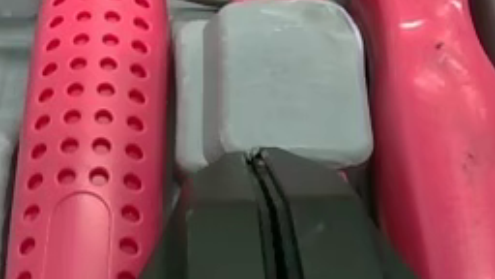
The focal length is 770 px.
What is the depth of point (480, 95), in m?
0.107
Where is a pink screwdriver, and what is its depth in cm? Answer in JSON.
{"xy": [468, 188], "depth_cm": 9.8}
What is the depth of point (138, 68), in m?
0.110
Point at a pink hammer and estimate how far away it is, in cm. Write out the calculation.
Location: (84, 130)
Edges: (17, 154), (164, 178)
Span in the image = √((164 - 17)² + (178 - 154)²) = 149 px
True span ≈ 2.0 cm
Depth = focal length × true span / span in the image = 770 × 2.0 / 149 = 10.3 cm
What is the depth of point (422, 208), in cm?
9.8
